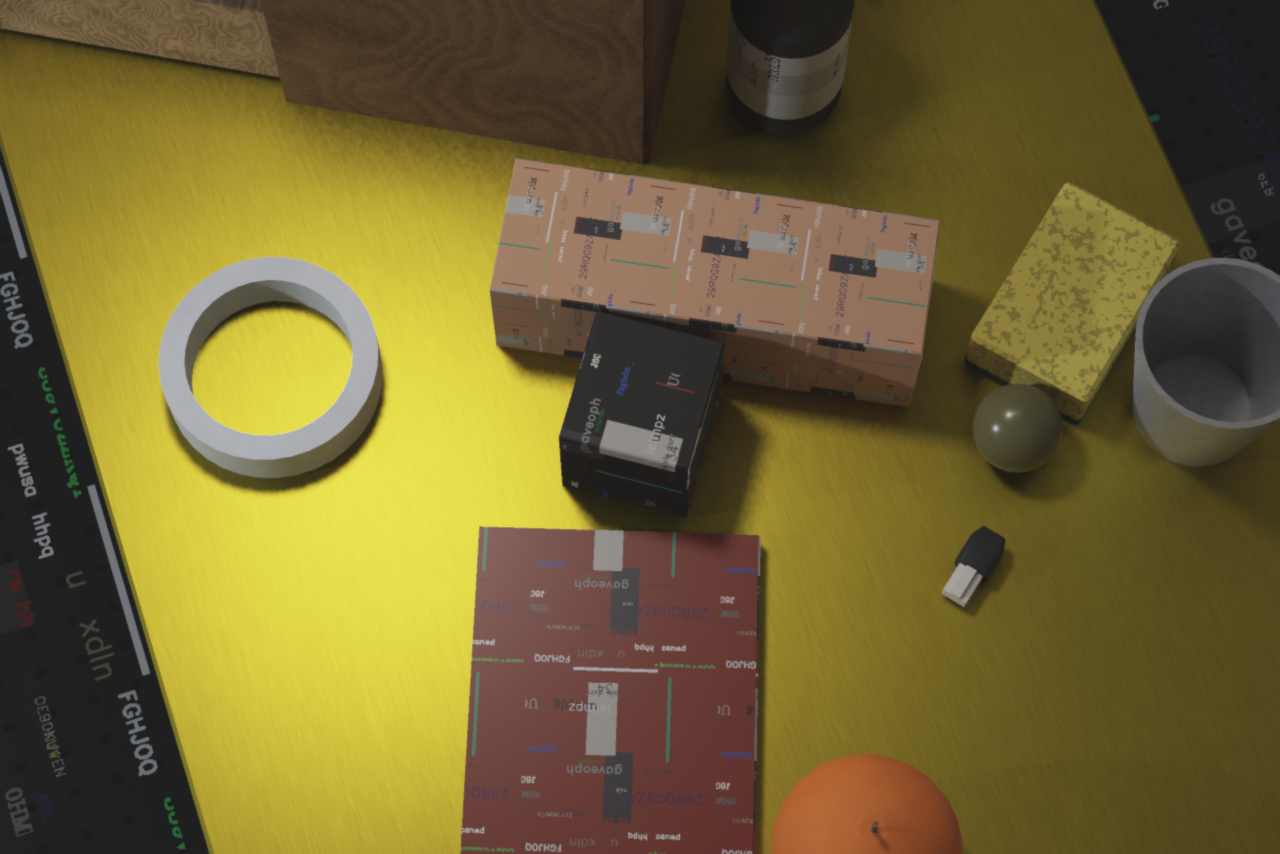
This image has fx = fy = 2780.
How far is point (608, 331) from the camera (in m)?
1.22
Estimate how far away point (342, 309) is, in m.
1.26
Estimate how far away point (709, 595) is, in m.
1.23
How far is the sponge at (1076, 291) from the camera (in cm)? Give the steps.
Physical span ~ 9.5 cm
Opposite edges: (1023, 383), (1124, 211)
Span in pixels = sqrt((1124 - 1023)**2 + (383 - 211)**2) = 199 px
Distance from the camera = focal length * physical span / span in pixels = 2780 * 9.5 / 199 = 132.7 cm
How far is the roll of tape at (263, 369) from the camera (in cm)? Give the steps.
Physical span ~ 9.9 cm
Opposite edges: (167, 402), (375, 332)
Span in pixels = sqrt((375 - 167)**2 + (402 - 332)**2) = 219 px
Distance from the camera = focal length * physical span / span in pixels = 2780 * 9.9 / 219 = 125.7 cm
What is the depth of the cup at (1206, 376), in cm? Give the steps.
Physical span ~ 9.5 cm
Opposite edges: (1206, 259), (1206, 465)
Span in pixels = 465 - 259 = 206 px
Distance from the camera = focal length * physical span / span in pixels = 2780 * 9.5 / 206 = 128.2 cm
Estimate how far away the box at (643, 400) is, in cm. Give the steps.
Physical span ~ 8.4 cm
Opposite edges: (618, 500), (662, 327)
Span in pixels = sqrt((662 - 618)**2 + (500 - 327)**2) = 179 px
Distance from the camera = focal length * physical span / span in pixels = 2780 * 8.4 / 179 = 130.5 cm
